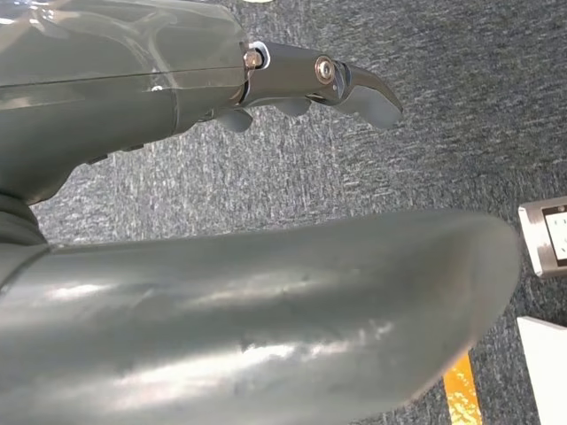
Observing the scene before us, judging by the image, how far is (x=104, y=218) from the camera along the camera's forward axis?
660mm

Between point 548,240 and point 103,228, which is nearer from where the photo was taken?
point 548,240

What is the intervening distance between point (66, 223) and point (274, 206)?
39.2cm

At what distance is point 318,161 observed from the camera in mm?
555

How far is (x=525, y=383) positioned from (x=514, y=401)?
25 millimetres

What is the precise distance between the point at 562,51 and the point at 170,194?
0.59 m

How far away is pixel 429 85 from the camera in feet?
1.71

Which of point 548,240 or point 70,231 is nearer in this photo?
point 548,240

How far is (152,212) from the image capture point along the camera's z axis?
2.072 feet

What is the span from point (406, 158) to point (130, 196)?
44.7cm

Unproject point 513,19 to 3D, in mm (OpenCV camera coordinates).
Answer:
(307, -258, 496)

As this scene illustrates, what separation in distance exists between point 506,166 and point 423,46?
0.20 m

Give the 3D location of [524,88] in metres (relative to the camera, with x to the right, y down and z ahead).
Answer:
(0.311, -0.160, 0.483)

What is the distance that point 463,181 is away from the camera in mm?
493

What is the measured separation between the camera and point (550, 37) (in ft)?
1.58

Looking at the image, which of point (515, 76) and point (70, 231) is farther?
point (70, 231)

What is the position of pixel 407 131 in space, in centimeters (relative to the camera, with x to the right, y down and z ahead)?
(17.2, -11.2, 52.2)

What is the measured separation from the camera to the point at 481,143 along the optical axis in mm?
491

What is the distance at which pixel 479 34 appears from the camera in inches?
19.99

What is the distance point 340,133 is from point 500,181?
0.725ft

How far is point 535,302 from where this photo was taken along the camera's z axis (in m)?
0.45
